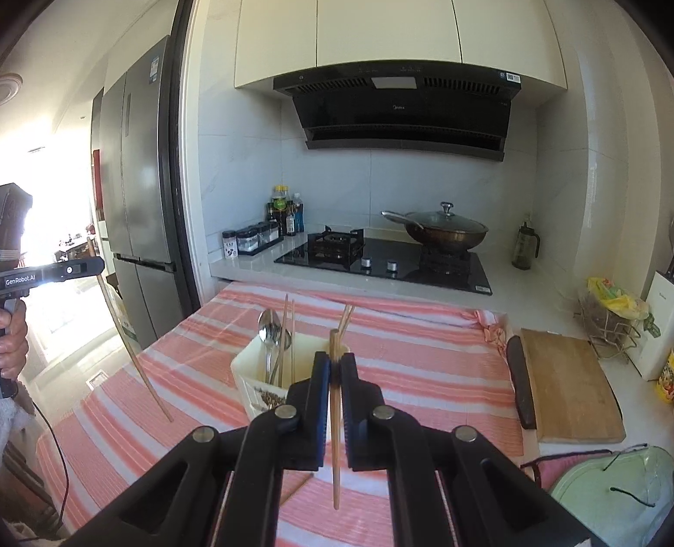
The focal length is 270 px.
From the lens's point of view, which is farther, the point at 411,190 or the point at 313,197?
the point at 313,197

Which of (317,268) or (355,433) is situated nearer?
(355,433)

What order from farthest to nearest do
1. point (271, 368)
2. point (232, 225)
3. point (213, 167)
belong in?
point (232, 225)
point (213, 167)
point (271, 368)

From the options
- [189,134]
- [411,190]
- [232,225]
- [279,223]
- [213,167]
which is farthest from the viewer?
[279,223]

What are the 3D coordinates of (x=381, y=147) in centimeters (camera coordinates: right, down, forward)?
(19.3, -55.0, 105.5)

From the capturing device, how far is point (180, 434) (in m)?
0.342

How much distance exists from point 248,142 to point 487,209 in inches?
43.47

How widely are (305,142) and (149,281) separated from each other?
3.390 feet

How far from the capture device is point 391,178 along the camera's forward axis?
3.810 ft

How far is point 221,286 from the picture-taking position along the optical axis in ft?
3.269

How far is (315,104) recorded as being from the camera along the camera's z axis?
3.152 ft

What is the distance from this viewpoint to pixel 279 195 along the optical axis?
1272mm

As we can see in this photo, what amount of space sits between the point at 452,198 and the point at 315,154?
688mm

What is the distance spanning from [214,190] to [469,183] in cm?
106.6

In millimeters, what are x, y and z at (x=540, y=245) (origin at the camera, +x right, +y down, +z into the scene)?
(817, -127, 837)

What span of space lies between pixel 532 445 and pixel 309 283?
706 millimetres

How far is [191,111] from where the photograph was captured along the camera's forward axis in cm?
70.5

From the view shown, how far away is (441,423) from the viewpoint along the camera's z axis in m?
0.380

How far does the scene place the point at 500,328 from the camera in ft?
1.950

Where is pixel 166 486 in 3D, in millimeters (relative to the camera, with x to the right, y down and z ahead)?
(-42, 52, 39)

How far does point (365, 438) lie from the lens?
0.066 meters

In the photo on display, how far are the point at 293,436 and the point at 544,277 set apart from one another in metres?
1.062

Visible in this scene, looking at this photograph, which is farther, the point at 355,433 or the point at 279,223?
the point at 279,223
